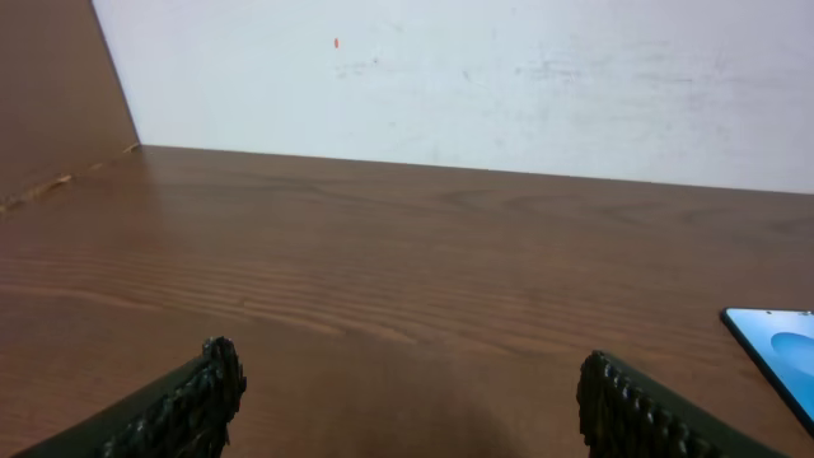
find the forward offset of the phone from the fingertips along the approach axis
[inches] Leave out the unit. 7.2
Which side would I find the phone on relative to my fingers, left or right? right
